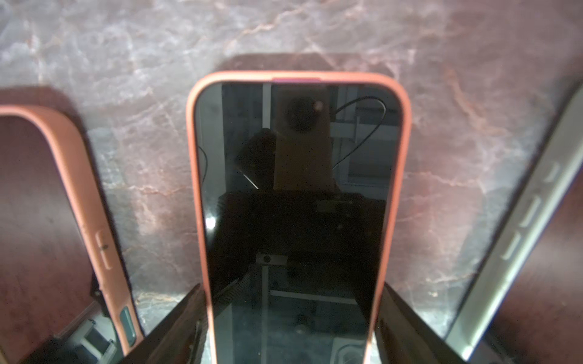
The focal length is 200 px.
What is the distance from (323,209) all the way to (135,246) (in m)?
0.092

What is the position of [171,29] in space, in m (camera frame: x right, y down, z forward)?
(-0.042, -0.050, 0.073)

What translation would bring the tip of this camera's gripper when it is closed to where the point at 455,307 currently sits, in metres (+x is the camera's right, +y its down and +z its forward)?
(0.079, 0.006, 0.001)

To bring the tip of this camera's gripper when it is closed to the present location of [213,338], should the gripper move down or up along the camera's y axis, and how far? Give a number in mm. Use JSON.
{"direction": "down", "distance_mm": 19}

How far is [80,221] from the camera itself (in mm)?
86

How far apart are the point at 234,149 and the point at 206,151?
1.1cm

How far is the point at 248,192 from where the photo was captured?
0.079 m

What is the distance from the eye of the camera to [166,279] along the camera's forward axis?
10.3 cm

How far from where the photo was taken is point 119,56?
0.252ft

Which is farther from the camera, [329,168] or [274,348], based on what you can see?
[274,348]

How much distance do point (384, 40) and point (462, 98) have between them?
0.035 m

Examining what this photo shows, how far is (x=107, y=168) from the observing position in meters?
0.089

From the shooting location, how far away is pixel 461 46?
0.070 m

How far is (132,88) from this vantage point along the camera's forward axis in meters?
0.080

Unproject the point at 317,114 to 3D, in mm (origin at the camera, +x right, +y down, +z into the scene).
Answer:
(10, -21, 70)

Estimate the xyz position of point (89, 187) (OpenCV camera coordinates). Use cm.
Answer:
(-8.5, 0.3, 8.7)

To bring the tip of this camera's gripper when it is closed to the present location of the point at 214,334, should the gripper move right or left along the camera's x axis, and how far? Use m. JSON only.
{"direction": "left", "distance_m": 0.035}

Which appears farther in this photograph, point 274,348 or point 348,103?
point 274,348

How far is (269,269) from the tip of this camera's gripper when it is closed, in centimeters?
2.0

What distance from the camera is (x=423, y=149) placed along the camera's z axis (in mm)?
80

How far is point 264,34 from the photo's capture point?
0.072 meters

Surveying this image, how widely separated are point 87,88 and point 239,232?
8.0 cm

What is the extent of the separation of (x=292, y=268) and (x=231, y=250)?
26 millimetres

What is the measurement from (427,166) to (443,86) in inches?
1.08
